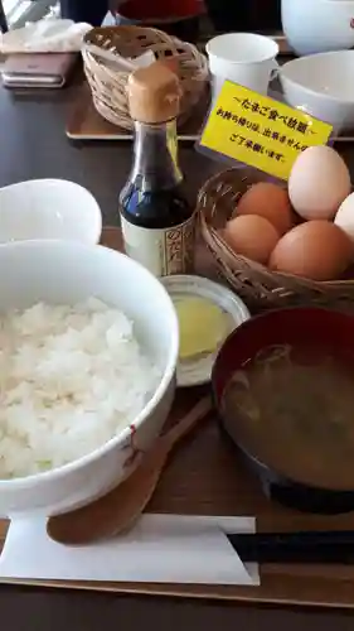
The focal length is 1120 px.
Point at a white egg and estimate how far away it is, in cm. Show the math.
Position in the image: (319, 183)
Edges: (313, 218), (324, 147)
Span in pixels = √((324 - 313)² + (218 - 147)²) = 72 px
Real span ≈ 5.5 cm
Depth = focal length × real span / span in pixels = 1120 × 5.5 / 72 = 85.6 cm
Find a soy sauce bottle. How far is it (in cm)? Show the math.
Position in the image: (155, 178)
Edges: (153, 64), (160, 274)
Span in pixels = √((160 - 153)² + (274 - 64)²) = 210 px
Real span ≈ 14.7 cm
Depth = focal length × real span / span in pixels = 1120 × 14.7 / 210 = 78.4 cm
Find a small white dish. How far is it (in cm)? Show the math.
Position in the image: (212, 295)
Edges: (199, 384), (207, 279)
Span in pixels = √((207 - 199)² + (384 - 279)²) = 105 px
Real span ≈ 7.6 cm
Depth = focal length × real span / span in pixels = 1120 × 7.6 / 105 = 81.1 cm
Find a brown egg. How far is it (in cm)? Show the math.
Position in the image: (313, 251)
Edges: (271, 255), (349, 247)
Span in pixels = √((349 - 271)² + (255 - 247)²) = 78 px
Real span ≈ 5.6 cm
Depth = focal length × real span / span in pixels = 1120 × 5.6 / 78 = 80.4 cm
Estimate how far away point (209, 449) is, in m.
0.74
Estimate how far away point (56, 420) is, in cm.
69.8
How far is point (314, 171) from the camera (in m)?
0.85
